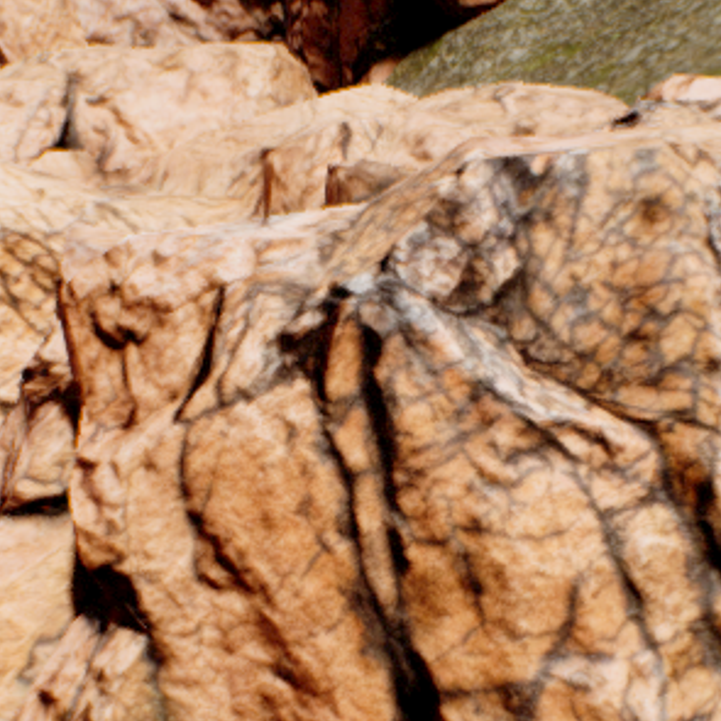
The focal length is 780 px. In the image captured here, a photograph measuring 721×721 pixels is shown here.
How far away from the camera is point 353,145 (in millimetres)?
26656

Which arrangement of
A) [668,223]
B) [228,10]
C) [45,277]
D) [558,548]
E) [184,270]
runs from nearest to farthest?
1. [558,548]
2. [668,223]
3. [184,270]
4. [45,277]
5. [228,10]

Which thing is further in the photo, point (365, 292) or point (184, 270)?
point (184, 270)

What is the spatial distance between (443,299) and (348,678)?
5.44 meters

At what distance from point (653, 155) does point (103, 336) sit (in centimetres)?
977

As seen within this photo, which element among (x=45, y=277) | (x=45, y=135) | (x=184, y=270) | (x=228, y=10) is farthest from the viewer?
(x=228, y=10)

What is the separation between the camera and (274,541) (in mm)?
11205

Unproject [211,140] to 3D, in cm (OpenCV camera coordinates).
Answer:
(-656, -975, 3773)

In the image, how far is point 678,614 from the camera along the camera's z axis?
9.12 m

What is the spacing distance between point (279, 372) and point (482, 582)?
4244 mm

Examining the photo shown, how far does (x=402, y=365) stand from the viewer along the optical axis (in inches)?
403

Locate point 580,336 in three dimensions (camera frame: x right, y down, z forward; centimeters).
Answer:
(303, -29, 1050)

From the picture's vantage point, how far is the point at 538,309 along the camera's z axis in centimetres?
1096

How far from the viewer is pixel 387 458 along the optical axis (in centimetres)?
1041

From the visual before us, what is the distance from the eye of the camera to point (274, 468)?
1128 cm

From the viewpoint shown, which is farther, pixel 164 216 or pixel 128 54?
pixel 128 54

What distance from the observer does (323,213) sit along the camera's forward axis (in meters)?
14.5

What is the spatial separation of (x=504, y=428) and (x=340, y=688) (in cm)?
441

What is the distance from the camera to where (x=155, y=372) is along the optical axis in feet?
45.0

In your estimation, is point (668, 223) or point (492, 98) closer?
point (668, 223)

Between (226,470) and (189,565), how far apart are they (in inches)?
64.5

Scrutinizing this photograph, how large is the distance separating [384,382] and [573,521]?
3.04 m

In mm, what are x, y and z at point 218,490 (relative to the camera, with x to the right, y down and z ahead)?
(-2054, 1982, 11726)
